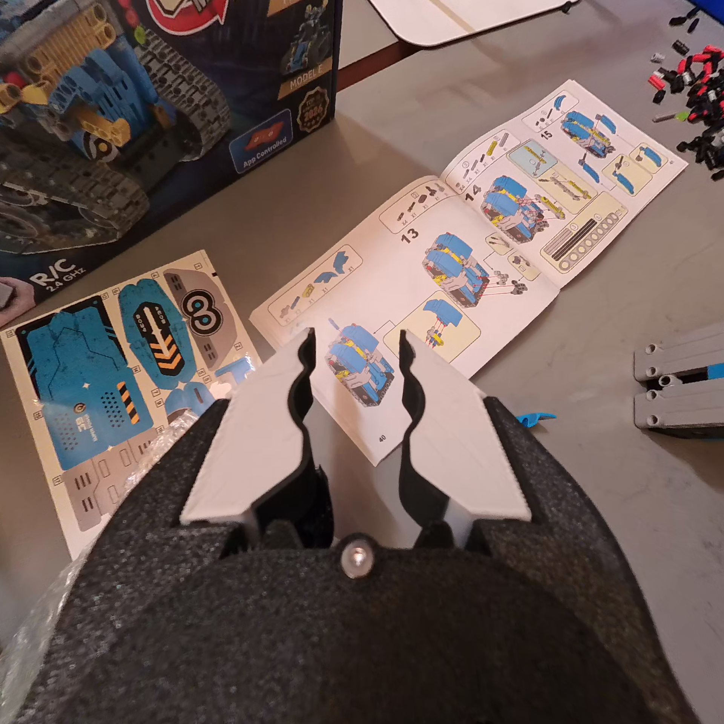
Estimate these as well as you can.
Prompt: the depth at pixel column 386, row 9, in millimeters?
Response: I'd estimate 285 mm.

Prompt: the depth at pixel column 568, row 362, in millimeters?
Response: I'd estimate 211 mm.

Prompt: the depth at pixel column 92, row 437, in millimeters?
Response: I'd estimate 176 mm.

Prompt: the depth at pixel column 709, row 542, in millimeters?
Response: I'd estimate 186 mm.

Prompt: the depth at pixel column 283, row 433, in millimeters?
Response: I'd estimate 80 mm.

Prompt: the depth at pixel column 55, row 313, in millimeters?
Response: I'd estimate 193 mm.

